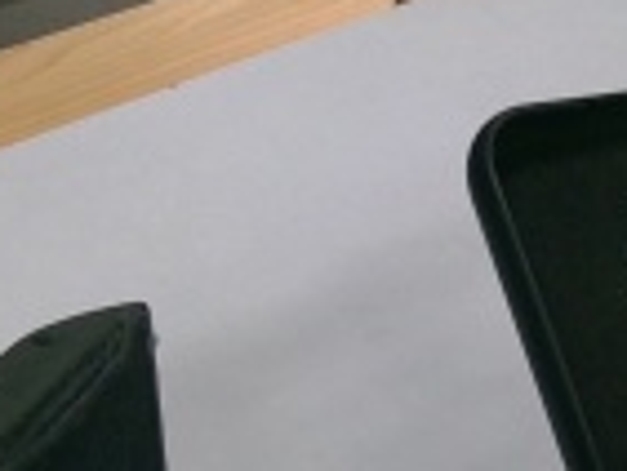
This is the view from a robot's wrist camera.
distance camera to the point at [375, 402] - 0.293 meters
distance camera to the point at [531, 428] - 0.281 meters
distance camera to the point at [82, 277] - 0.340 meters
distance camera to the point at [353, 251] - 0.340 meters
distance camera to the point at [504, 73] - 0.409 meters
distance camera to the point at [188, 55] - 0.468 meters
